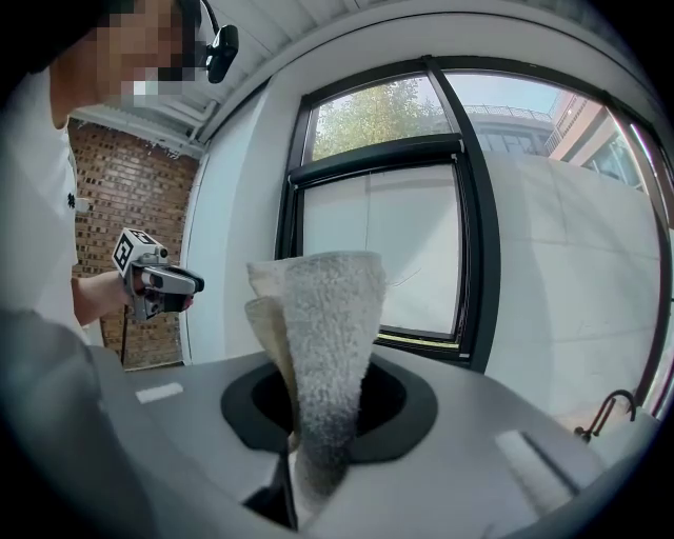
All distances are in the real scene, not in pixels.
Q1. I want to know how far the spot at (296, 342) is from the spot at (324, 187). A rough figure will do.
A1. 34in.

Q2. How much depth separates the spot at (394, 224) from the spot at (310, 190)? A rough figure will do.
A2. 10in.

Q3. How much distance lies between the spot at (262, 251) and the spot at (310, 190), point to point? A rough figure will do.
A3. 18in.

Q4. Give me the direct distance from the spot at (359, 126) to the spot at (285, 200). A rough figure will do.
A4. 24in.

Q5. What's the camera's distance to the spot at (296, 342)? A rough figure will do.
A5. 3in.

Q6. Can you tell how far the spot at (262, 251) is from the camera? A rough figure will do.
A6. 29in.

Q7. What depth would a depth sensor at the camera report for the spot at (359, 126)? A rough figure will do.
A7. 29in.

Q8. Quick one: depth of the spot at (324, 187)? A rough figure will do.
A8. 32in.

